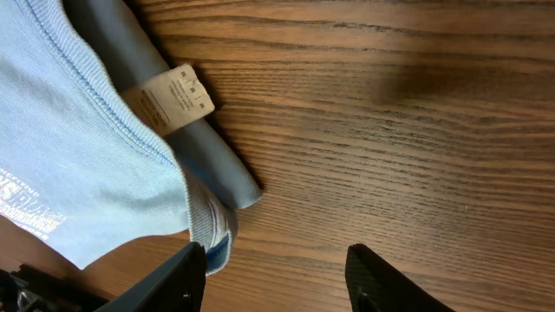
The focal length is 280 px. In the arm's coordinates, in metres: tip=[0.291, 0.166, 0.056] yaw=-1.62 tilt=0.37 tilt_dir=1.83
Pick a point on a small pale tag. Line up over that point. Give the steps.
Small pale tag: at (168, 102)
Spot straight below the gripper: (319, 161)
Offset right in the picture ≈ -0.072 m
Offset up in the picture ≈ 0.031 m
Picture right, in the arm's axes = (cos(yaw), sin(yaw)) = (cos(-1.62), sin(-1.62)) = (-0.049, -0.999)
Picture up, in the arm's axes = (-sin(yaw), cos(yaw)) = (0.999, -0.049)
Move = offset right * picture right + offset up * picture up = -0.072 * (-0.049, -0.999) + 0.031 * (0.999, -0.049) = (0.034, 0.070) m
New position = tip + move = (0.291, 0.166) + (0.034, 0.070) = (0.325, 0.236) m
Distance to move = sqrt(0.034^2 + 0.070^2) = 0.078 m
Lined up before the move (within 0.02 m)? 0.078 >= 0.02, so no
